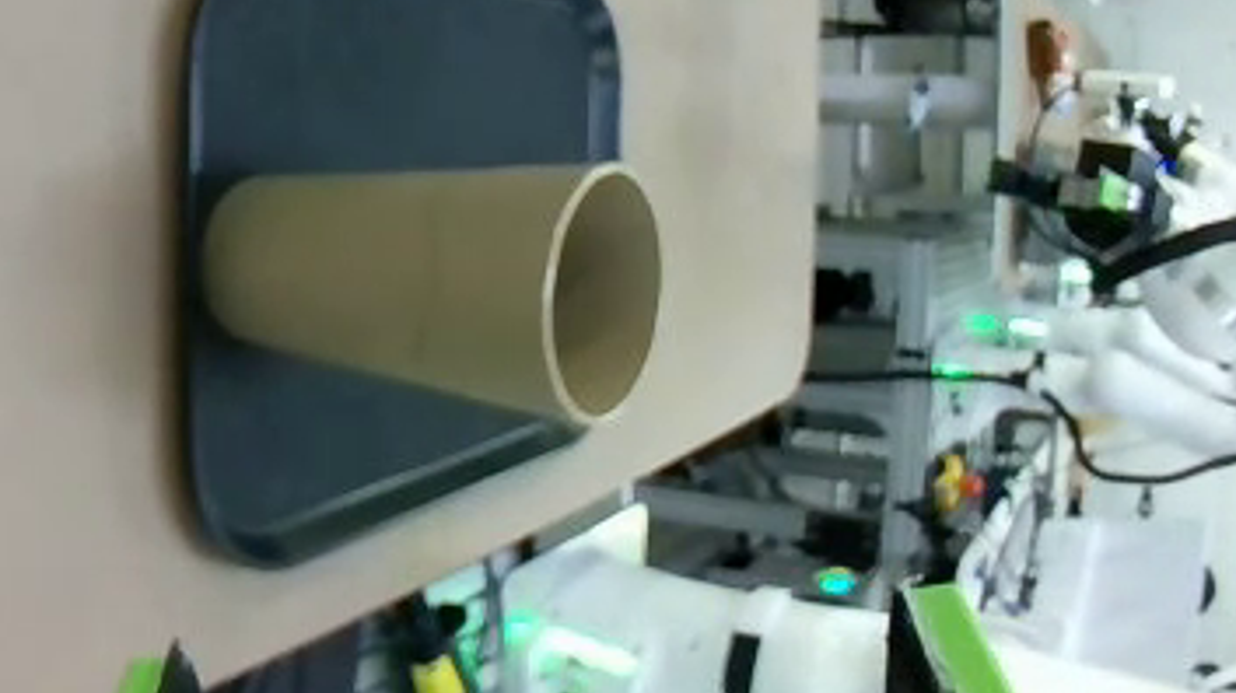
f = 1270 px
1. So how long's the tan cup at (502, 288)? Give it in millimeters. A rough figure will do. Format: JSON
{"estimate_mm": 166}
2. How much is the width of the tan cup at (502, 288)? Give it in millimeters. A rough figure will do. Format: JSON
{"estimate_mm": 71}
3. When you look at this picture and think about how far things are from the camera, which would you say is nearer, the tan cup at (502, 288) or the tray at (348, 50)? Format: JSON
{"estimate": "tan cup"}
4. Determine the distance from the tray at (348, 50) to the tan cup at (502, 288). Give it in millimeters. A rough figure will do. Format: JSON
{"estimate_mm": 191}
